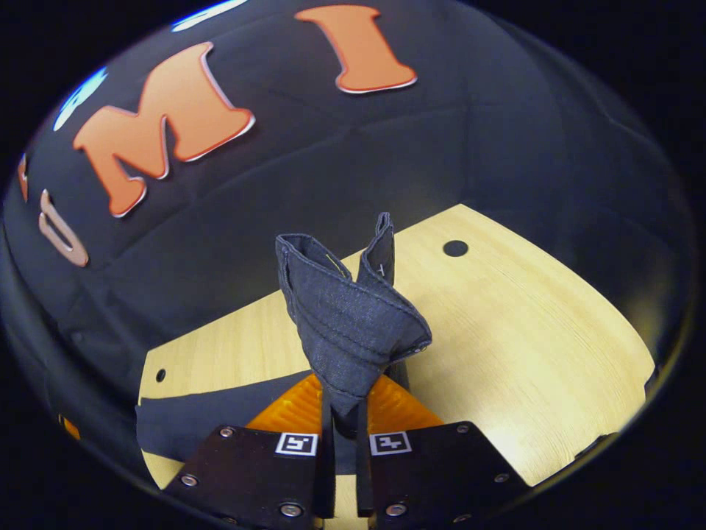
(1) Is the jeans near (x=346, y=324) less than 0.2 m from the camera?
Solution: yes
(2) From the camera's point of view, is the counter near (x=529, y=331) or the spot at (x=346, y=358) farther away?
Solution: counter near (x=529, y=331)
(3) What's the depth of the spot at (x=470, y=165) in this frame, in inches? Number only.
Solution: 19.8
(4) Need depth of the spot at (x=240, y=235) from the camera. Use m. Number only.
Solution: 0.421
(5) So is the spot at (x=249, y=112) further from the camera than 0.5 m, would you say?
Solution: no
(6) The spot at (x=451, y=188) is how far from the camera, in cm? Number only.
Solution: 53.3
